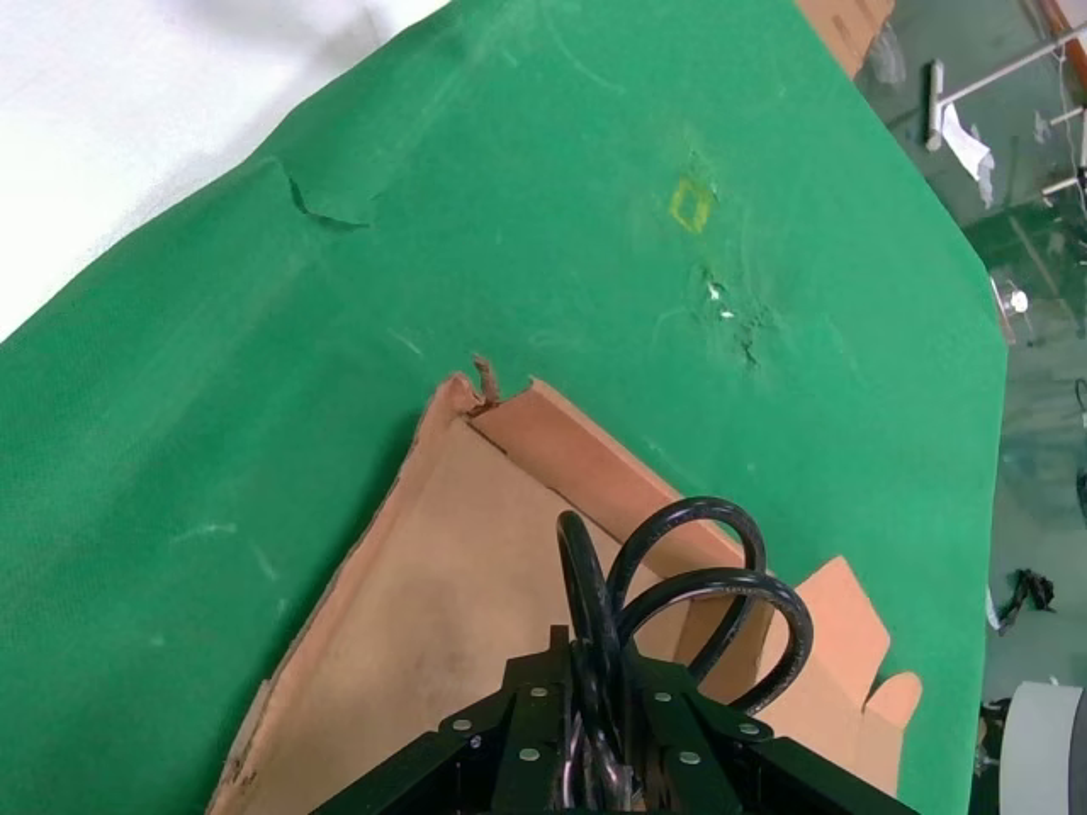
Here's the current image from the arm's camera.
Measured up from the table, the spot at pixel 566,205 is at 0 inches.
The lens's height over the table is 11 inches.
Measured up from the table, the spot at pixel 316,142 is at 1 inch.
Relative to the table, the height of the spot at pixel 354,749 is 0 inches.
